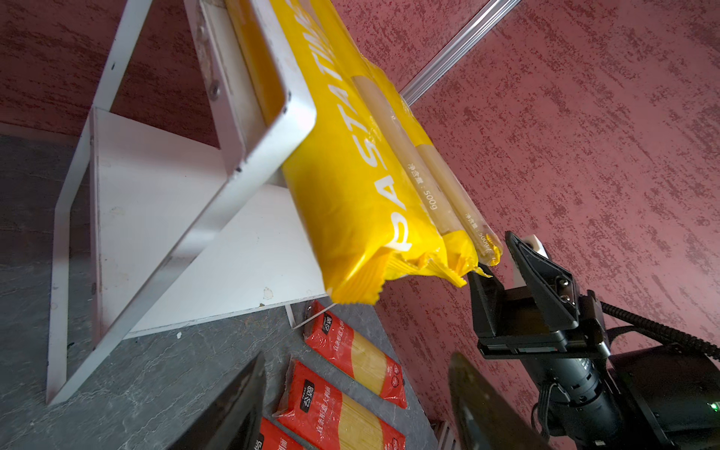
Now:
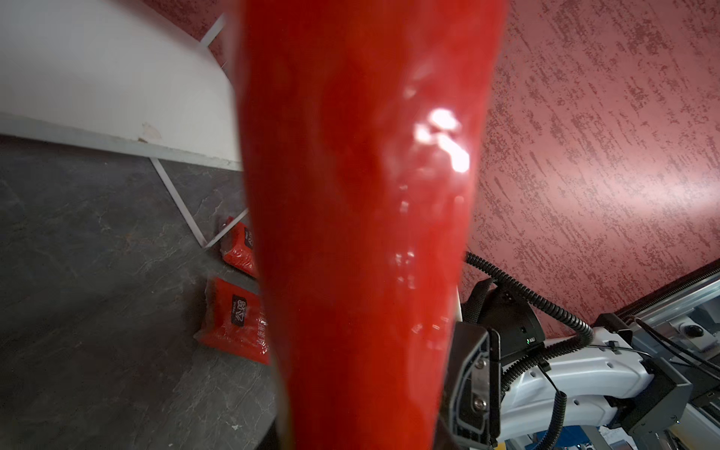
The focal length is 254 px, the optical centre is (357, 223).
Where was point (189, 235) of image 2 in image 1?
[284, 317]
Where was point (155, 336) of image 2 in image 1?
hidden
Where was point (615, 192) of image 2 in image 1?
out of view
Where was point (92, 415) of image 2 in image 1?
out of view
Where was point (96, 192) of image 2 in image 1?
hidden
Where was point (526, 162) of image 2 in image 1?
[646, 286]
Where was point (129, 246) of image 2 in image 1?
[246, 328]
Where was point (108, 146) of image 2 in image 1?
[244, 312]
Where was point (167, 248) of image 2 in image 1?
[268, 329]
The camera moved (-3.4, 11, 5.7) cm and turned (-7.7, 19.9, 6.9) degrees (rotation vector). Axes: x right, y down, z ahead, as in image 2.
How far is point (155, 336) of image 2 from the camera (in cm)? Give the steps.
Same point in image 1: hidden, so can't triangulate
Depth: about 25.0 cm
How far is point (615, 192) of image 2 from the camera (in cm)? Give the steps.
Same point in image 1: out of view, so can't triangulate
Depth: about 55.6 cm
